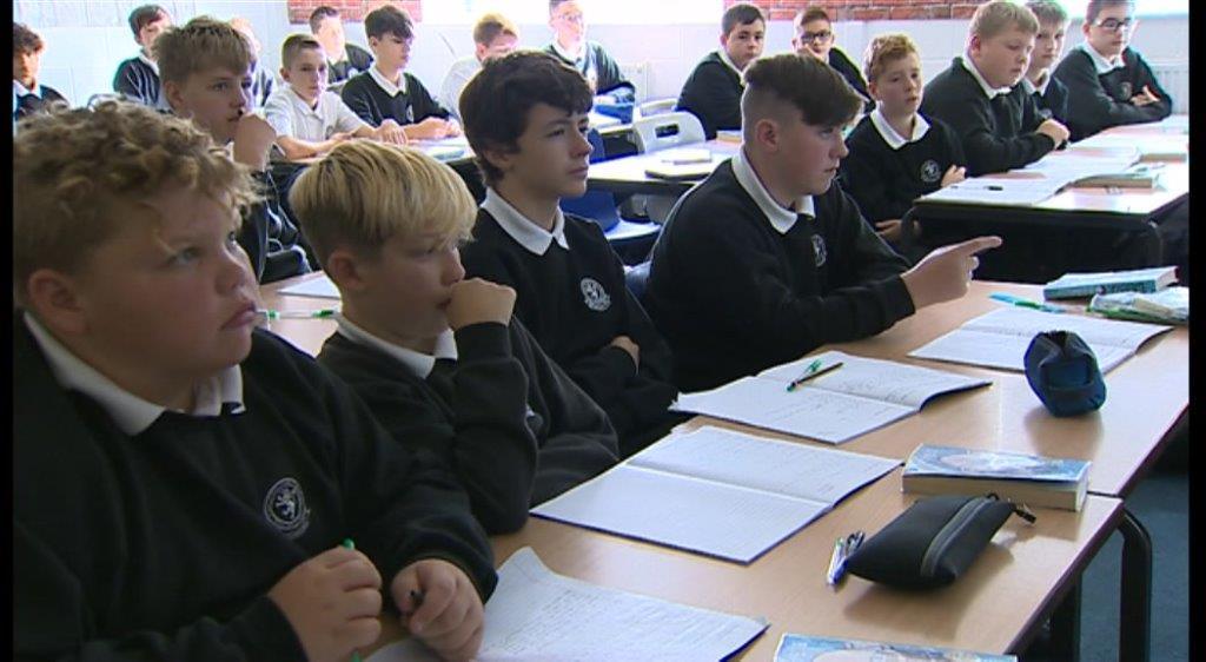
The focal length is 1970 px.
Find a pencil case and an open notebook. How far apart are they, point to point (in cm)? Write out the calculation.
Pencil case: pixel (933, 541), depth: about 179.0 cm
Open notebook: pixel (585, 623), depth: about 172.8 cm
Offset across the image: about 32.2 cm
Depth offset = 179.0 - 172.8 = 6.2 cm
Straight-line distance = sqrt(offset across the image^2 + depth offset^2) = sqrt(32.2^2 + 6.2^2) = 32.8 cm
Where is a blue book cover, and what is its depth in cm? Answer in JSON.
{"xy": [992, 465], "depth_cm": 200.6}
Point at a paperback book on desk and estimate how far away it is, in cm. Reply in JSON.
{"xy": [716, 491], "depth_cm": 200.3}
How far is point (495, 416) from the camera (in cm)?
194.2
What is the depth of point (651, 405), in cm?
257.2
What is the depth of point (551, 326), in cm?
259.9
